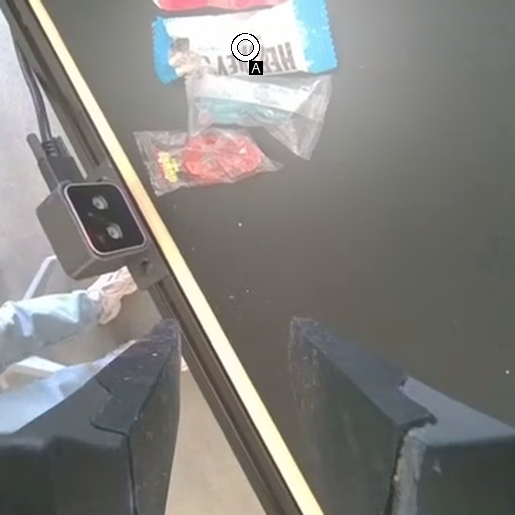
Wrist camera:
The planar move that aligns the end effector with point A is 0.011m to the right and 0.072m up.
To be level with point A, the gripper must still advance 0.144m.
